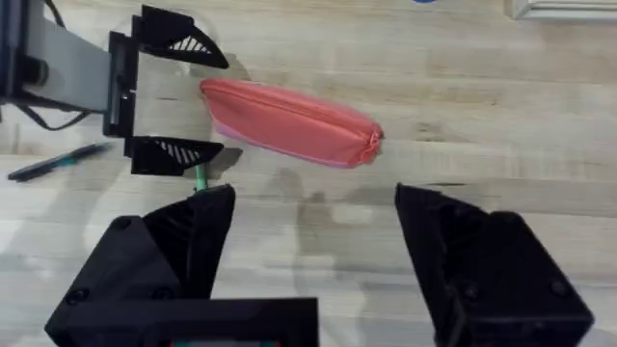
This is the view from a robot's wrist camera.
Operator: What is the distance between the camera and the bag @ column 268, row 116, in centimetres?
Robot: It's 40.8 centimetres away.
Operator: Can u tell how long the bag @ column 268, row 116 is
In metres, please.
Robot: 0.213 metres end to end.
